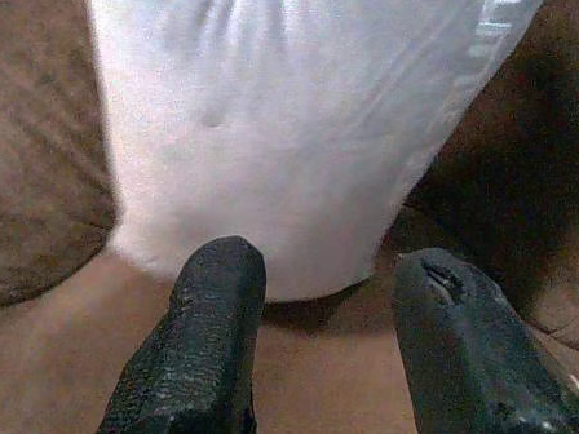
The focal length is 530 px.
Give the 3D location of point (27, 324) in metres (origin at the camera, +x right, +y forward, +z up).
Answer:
(-0.318, 0.634, -0.131)

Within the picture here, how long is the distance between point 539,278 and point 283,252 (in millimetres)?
257

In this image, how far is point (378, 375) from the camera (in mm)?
492

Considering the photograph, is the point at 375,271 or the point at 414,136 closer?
the point at 414,136

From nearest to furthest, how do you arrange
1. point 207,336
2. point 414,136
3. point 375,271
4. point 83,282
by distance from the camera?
point 207,336 → point 414,136 → point 375,271 → point 83,282

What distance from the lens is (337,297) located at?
0.560 m

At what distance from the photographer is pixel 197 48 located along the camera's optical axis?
280mm

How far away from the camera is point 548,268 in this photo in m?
0.471

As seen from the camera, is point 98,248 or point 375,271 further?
point 98,248

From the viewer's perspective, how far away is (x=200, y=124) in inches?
11.95

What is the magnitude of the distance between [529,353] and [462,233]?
1.769 feet

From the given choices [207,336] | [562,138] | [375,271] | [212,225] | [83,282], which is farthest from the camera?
[83,282]

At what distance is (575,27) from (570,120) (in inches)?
2.95

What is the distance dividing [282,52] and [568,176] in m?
0.282

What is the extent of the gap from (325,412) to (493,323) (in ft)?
1.426

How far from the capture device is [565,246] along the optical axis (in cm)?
44.6

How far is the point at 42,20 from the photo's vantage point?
2.003 ft

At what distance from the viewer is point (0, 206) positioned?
606 millimetres

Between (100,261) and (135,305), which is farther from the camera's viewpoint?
(100,261)

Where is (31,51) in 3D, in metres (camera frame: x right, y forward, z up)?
(-0.299, 0.608, 0.193)

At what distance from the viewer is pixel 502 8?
269 millimetres

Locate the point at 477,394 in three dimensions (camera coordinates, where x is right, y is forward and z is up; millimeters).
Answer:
(23, 65, -22)

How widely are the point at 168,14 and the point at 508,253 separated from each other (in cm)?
39.2
